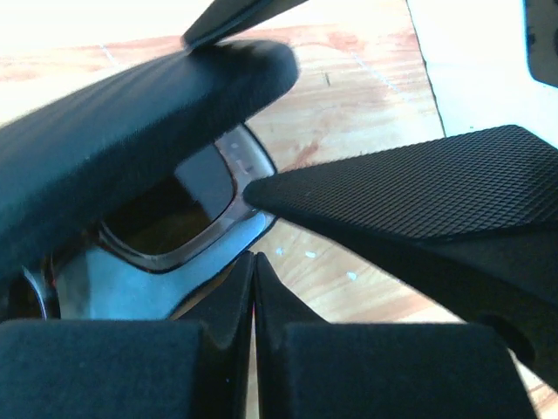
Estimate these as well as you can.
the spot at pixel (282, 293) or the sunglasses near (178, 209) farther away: The sunglasses near (178, 209)
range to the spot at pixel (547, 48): 91 mm
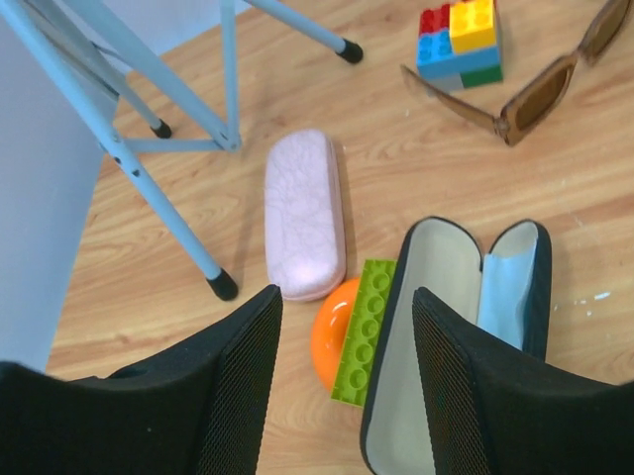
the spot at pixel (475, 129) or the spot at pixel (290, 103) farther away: The spot at pixel (290, 103)
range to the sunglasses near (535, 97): 287 mm
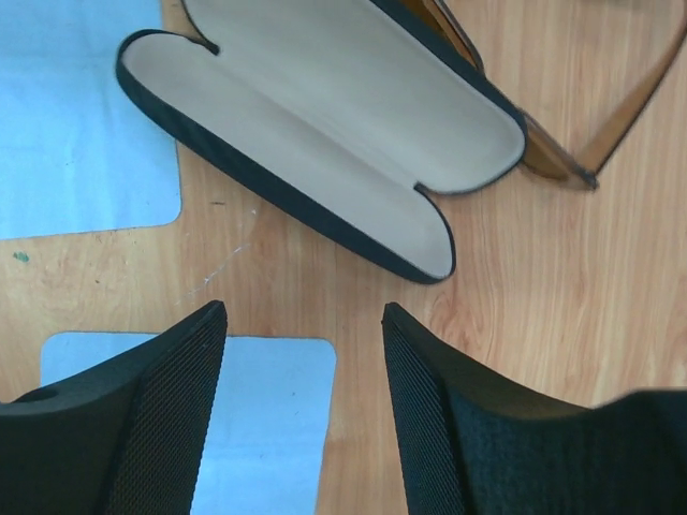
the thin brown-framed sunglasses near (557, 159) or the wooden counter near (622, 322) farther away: The wooden counter
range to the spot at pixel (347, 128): 226 mm
